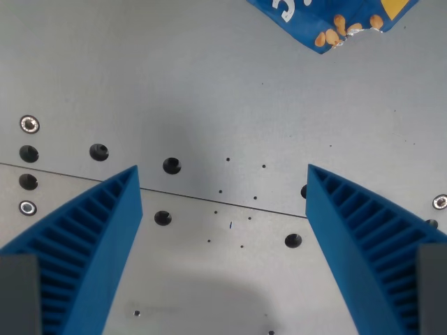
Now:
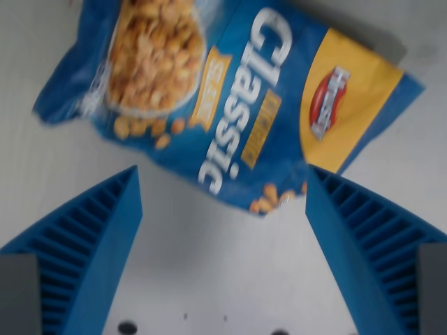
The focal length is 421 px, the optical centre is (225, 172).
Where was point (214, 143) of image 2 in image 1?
out of view
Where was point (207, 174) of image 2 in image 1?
[280, 1]
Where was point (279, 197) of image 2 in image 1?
[347, 28]
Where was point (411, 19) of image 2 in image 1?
out of view
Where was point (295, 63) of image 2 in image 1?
out of view
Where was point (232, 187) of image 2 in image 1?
[304, 16]
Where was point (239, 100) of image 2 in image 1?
out of view
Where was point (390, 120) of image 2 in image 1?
out of view
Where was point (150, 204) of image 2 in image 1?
[217, 34]
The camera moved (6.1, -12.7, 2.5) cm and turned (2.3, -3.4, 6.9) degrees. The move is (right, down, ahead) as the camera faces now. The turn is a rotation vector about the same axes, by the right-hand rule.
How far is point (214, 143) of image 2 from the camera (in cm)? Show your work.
Same point in image 1: out of view, so can't triangulate
Depth ≈ 30.4 cm
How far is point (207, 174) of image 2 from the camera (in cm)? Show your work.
Same point in image 1: (280, 1)
Lens distortion: small
Without the rotation = (280, 1) rotated by (-2.3, 3.4, -6.9) degrees = (285, 12)
Shift in y = 12 − 174 = -162 px
Pixels from centre = 12 − 172 = -160 px
Depth = (focal length × move down − pixels from centre × move ahead) ÷ shift = (421 × (-12.7) − (-160) × 2.5) ÷ (-162) = (-5346.7 − (-400)) ÷ (-162) = -4946.7 ÷ (-162) = 30.5 cm
